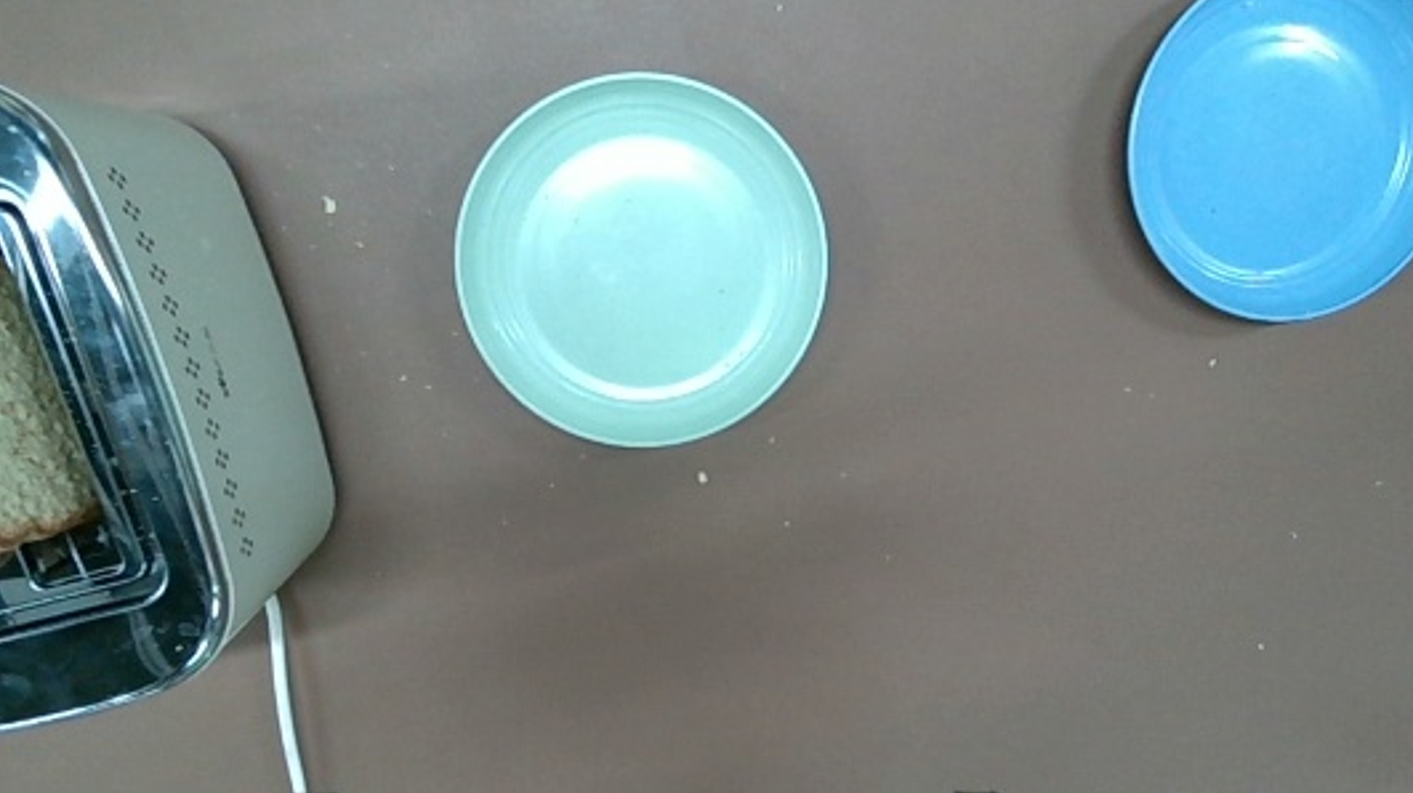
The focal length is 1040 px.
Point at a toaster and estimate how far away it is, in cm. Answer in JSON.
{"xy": [113, 214], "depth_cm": 39.2}
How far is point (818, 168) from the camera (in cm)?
57.2
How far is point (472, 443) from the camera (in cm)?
58.6
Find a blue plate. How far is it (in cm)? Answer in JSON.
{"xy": [1297, 137], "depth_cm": 58.4}
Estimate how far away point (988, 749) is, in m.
0.655
